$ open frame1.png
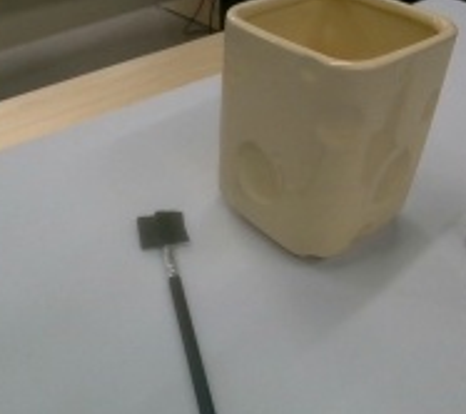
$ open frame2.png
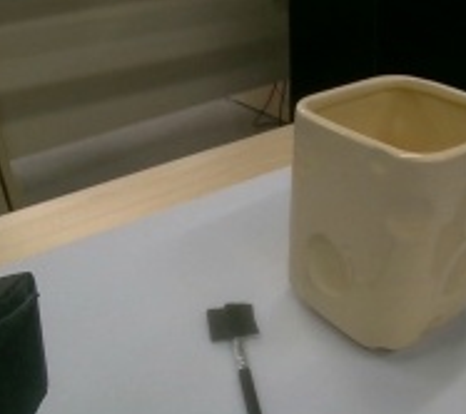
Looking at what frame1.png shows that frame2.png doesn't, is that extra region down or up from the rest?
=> down
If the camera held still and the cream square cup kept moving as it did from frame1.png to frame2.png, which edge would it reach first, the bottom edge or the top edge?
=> the bottom edge
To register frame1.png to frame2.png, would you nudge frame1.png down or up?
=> down
